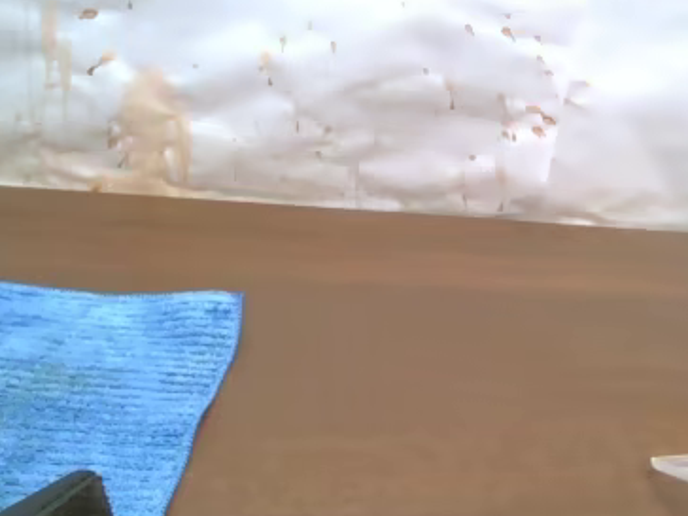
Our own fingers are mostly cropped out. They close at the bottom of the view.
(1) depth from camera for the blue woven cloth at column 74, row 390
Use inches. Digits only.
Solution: 13.7
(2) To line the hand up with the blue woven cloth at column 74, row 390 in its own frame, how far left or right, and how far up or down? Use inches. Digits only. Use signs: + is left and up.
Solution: [7.6, -5.4]
